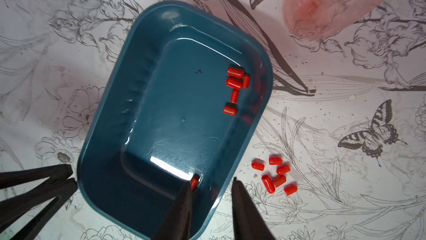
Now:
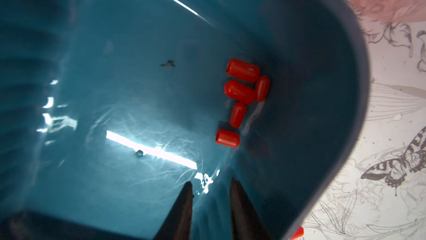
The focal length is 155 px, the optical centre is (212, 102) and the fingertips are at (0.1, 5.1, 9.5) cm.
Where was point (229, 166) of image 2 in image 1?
[233, 128]
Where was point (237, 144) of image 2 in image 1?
[235, 113]
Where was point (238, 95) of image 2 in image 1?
[234, 84]
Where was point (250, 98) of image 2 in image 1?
[240, 86]
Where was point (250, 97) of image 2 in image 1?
[240, 86]
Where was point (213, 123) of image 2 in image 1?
[222, 102]
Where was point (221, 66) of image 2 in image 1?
[225, 71]
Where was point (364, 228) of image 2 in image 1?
[359, 198]
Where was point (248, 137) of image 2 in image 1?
[241, 109]
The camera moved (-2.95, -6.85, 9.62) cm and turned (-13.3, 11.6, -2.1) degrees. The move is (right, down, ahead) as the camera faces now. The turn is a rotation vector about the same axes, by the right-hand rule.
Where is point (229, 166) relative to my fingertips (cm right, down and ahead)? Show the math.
Same point in image 1: (233, 128)
Lens distortion: small
With the camera's turn undone = (233, 128) rotated by (13.3, -11.6, 2.1) degrees = (201, 92)
Disparity in y = 92 - 166 = -74 px
Pixels from centre = 92 - 102 = -10 px
Depth = (focal length * move down - pixels from centre * move ahead) / disparity = (155 * (-6.85) - (-10) * 9.62) / (-74) = (-1061.75 - (-96.2)) / (-74) = -965.55 / (-74) = 13.0 cm
Right of the camera ≈ 1.5 cm
Down from the camera ≈ 5.0 cm
Offset = (right, down, depth) - fingertips = (1.5, 5.0, 13.0) - (0.1, 5.1, 9.5) = (1.4, -0.1, 3.5) cm
Would the fingertips close on that exact spot? no
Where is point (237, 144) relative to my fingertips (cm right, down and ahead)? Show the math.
Same point in image 1: (235, 113)
Lens distortion: small
With the camera's turn undone = (235, 113) rotated by (13.3, -11.6, 2.1) degrees = (204, 77)
Disparity in y = 77 - 144 = -67 px
Pixels from centre = 77 - 102 = -25 px
Depth = (focal length * move down - pixels from centre * move ahead) / disparity = (155 * (-6.85) - (-25) * 9.62) / (-67) = (-1061.75 - (-240.5)) / (-67) = -821.25 / (-67) = 12.3 cm
Right of the camera ≈ 2.0 cm
Down from the camera ≈ 3.1 cm
Offset = (right, down, depth) - fingertips = (2.0, 3.1, 12.3) - (0.1, 5.1, 9.5) = (1.9, -2.0, 2.8) cm
Would the fingertips close on that exact spot? no
